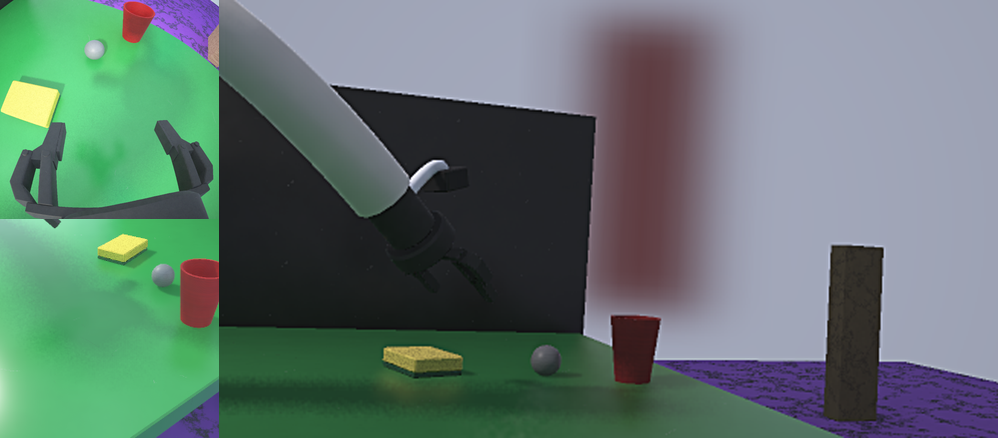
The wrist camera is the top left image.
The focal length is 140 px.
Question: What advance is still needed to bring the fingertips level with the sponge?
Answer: 9.9 centimeters

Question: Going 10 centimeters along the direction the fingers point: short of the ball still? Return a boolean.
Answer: true

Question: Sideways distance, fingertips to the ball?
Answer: left 1.0 centimeters

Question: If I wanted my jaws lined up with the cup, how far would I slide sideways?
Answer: right 7.0 centimeters

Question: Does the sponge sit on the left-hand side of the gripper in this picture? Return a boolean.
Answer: true

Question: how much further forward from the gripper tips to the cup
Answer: 18.3 centimeters

